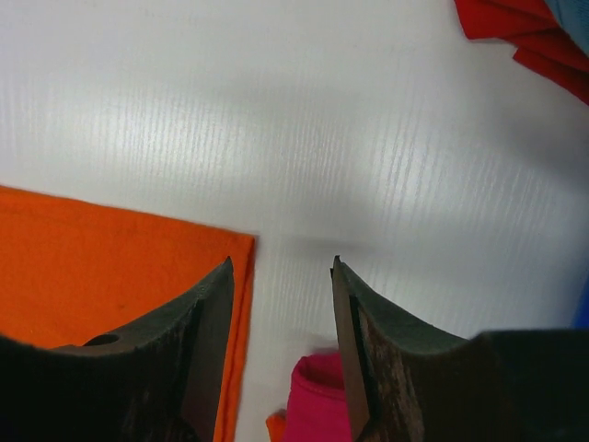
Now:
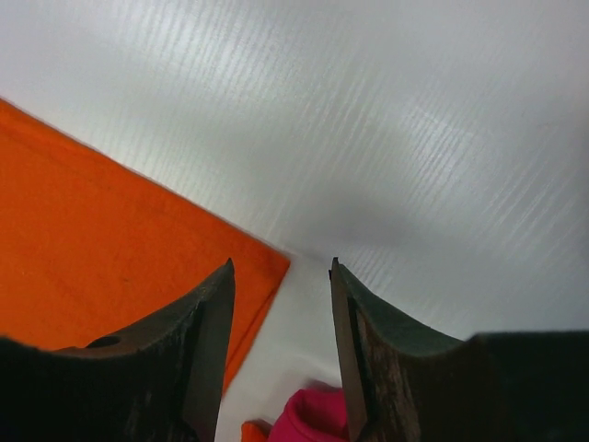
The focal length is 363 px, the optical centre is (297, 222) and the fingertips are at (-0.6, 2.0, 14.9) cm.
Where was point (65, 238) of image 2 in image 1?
[60, 284]
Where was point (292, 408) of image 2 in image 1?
[297, 372]
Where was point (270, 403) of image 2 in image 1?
[281, 385]
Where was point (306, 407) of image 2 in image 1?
[310, 369]
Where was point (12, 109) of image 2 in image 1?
[1, 188]
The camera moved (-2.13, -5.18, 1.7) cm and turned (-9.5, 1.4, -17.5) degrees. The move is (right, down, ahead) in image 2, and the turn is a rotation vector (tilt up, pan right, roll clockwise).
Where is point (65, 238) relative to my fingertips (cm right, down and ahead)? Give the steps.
In image 1: (60, 284)
Lens distortion: small
With the camera's turn undone = (60, 284) rotated by (9.5, -1.4, 17.5) degrees = (48, 148)
Disparity in y = 148 − 238 = -90 px
Pixels from centre = 148 − 222 = -74 px
Depth = (focal length × move down − pixels from centre × move ahead) ÷ disparity = (363 × (-5.18) − (-74) × 1.7) ÷ (-90) = (-1880.34 − (-125.8)) ÷ (-90) = -1754.54 ÷ (-90) = 19.5 cm
Right of the camera = (x − centre x) × depth ÷ focal length = (65 − 297) × 19.5 ÷ 363 = -12.5 cm
Down from the camera = (y − centre y) × depth ÷ focal length = (238 − 222) × 19.5 ÷ 363 = 0.9 cm
From the fingertips = (right, down, depth) − fingertips = (-12.5, 0.9, 19.5) − (-0.6, 2.0, 14.9) = (-11.9, -1.1, 4.6) cm
If I closed now, would that point be between the fingertips? no
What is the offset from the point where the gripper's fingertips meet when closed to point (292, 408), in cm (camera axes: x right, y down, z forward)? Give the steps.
In image 1: (297, 372)
Lens distortion: small
With the camera's turn undone = (297, 372) rotated by (9.5, -1.4, 17.5) degrees = (254, 299)
Disparity in y = 299 − 408 = -109 px
Pixels from centre = 299 − 222 = 77 px
Depth = (focal length × move down − pixels from centre × move ahead) ÷ disparity = (363 × (-5.18) − 77 × 1.7) ÷ (-109) = (-1880.34 − 130.9) ÷ (-109) = -2011.24 ÷ (-109) = 18.5 cm
Right of the camera = (x − centre x) × depth ÷ focal length = (292 − 297) × 18.5 ÷ 363 = -0.3 cm
Down from the camera = (y − centre y) × depth ÷ focal length = (408 − 222) × 18.5 ÷ 363 = 9.5 cm
From the fingertips = (right, down, depth) − fingertips = (-0.3, 9.5, 18.5) − (-0.6, 2.0, 14.9) = (0.3, 7.5, 3.6) cm
If I closed now, would that point be between the fingertips? no
